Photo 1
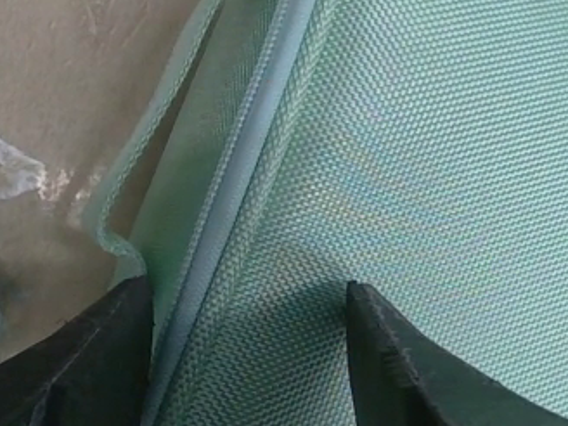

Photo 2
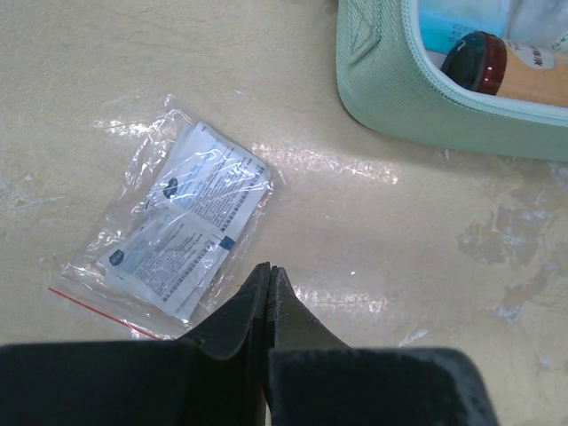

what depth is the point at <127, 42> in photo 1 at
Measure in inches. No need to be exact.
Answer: 9
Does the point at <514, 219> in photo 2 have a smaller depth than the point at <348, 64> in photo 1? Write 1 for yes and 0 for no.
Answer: 0
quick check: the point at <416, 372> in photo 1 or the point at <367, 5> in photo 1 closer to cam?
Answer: point at <416, 372> in photo 1
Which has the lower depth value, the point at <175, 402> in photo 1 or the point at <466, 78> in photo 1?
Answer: point at <175, 402> in photo 1
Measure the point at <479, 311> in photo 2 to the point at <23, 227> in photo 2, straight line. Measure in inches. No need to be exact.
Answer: 11
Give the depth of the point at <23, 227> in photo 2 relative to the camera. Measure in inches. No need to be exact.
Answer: 7
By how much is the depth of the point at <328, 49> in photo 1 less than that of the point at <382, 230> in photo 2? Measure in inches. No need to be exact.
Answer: 3
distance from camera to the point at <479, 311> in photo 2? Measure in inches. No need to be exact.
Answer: 9
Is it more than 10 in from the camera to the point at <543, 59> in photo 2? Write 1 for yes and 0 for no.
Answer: 0
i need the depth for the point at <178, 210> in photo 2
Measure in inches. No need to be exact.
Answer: 8
